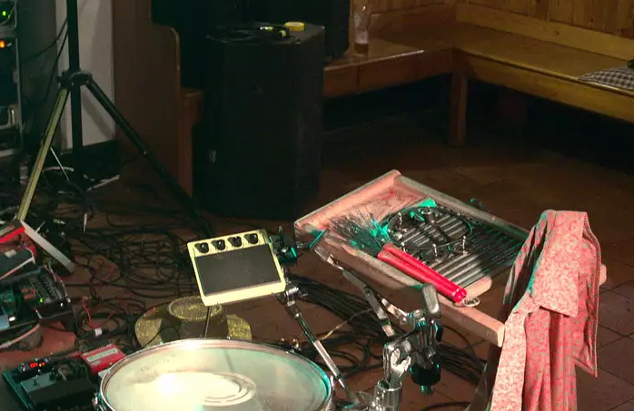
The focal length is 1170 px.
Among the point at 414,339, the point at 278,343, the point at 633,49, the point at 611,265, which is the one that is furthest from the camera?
the point at 633,49

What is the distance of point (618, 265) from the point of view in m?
4.85

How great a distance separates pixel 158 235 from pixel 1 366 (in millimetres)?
1213

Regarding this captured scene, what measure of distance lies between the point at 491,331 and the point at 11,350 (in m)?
2.16

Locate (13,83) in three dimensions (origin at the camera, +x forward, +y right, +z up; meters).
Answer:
(5.35, -1.42, 0.57)

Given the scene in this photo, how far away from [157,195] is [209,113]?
1.82ft

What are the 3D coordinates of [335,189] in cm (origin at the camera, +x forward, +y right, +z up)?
(553, 8, 8)

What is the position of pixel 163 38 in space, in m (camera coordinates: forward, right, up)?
(5.09, -0.67, 0.73)

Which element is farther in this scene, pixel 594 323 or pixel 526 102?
pixel 526 102

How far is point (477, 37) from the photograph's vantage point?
633 cm

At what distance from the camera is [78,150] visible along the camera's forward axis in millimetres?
5202

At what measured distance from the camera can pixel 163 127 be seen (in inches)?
207

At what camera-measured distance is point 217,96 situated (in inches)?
198

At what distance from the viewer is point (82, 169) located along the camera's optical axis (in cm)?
536

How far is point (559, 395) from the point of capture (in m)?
2.43

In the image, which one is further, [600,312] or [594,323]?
[600,312]

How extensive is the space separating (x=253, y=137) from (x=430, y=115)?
6.33ft

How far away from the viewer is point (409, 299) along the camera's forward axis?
112 inches

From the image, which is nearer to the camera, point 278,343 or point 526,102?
point 278,343

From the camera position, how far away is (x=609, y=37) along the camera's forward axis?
602 centimetres

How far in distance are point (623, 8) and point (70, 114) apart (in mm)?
2766

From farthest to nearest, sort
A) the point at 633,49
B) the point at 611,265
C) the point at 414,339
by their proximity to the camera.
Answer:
the point at 633,49 → the point at 611,265 → the point at 414,339

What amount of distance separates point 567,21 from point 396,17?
35.1 inches
